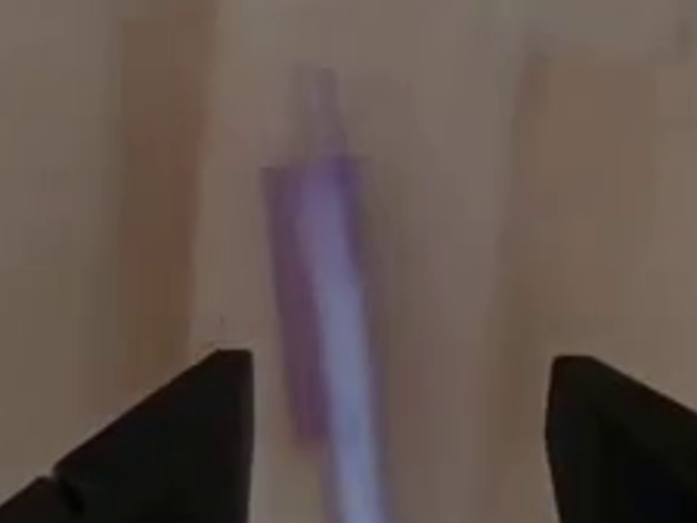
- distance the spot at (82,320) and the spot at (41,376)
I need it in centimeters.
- It comes to 1.0cm.
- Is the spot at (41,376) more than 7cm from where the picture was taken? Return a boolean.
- True
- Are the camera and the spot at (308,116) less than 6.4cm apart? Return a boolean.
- False
